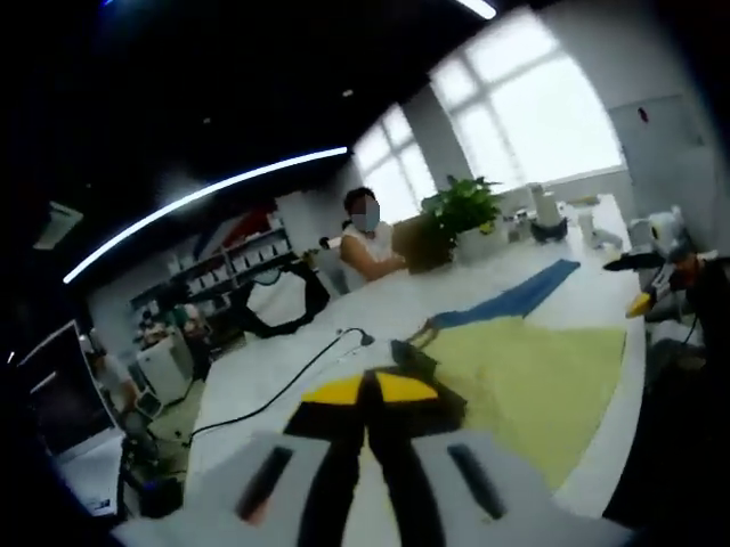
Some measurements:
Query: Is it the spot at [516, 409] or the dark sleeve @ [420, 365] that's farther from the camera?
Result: the dark sleeve @ [420, 365]
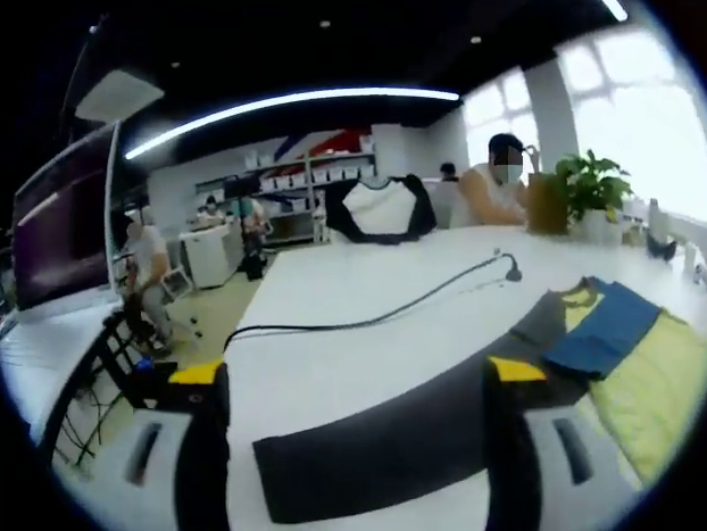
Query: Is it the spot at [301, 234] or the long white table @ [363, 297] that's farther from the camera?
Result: the spot at [301, 234]
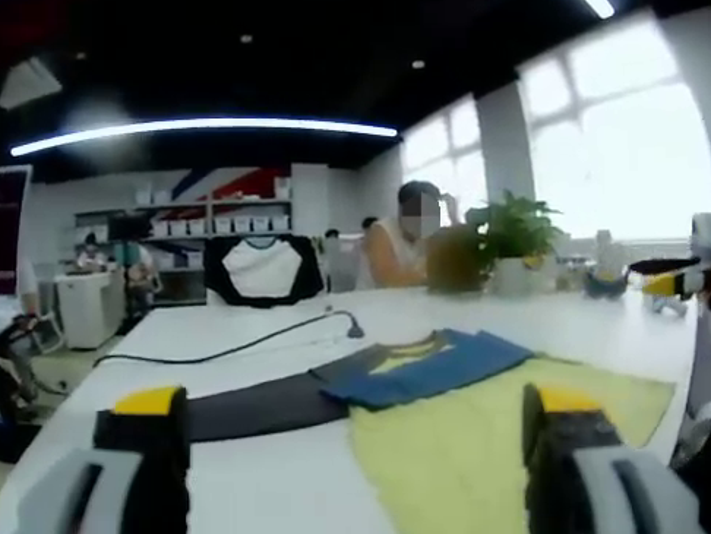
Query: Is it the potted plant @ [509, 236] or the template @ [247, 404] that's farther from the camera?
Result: the potted plant
